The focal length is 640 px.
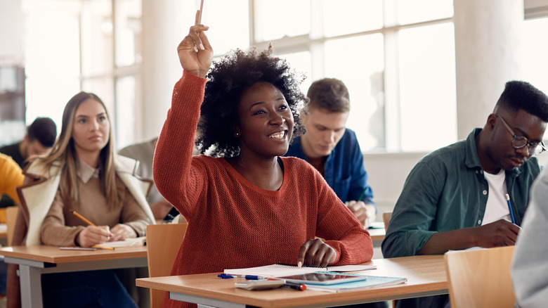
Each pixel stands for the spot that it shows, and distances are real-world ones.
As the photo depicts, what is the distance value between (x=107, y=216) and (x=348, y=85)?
4456mm

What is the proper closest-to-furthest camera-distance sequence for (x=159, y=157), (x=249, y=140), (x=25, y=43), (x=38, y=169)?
(x=159, y=157)
(x=249, y=140)
(x=38, y=169)
(x=25, y=43)

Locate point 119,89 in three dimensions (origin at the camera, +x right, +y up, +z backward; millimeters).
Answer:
(-2586, 1073, -10680)

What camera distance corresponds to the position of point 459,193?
248 centimetres

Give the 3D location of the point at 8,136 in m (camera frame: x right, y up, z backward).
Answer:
(-3.57, 0.24, -8.59)

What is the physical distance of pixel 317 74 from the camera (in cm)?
745

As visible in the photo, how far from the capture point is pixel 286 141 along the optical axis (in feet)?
6.71

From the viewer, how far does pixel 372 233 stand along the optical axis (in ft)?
10.5

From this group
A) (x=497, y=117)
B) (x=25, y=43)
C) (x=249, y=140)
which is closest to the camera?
(x=249, y=140)

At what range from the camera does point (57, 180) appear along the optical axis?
3.33 m

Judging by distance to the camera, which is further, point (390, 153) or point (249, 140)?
point (390, 153)

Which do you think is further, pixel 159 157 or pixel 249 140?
pixel 249 140

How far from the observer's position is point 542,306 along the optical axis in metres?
1.07

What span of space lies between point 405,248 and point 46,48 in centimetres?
980

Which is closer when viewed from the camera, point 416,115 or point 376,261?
point 376,261

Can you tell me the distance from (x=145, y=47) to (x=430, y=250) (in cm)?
666

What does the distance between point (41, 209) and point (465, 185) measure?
2066 mm

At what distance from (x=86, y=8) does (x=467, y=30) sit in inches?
310

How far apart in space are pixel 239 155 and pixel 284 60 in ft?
1.24

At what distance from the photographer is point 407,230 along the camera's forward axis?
2.37 meters

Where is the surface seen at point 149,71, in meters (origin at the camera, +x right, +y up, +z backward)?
(-1.60, 1.07, -8.26)

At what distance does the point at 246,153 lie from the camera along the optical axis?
2115 mm

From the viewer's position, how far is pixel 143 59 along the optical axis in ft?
27.5
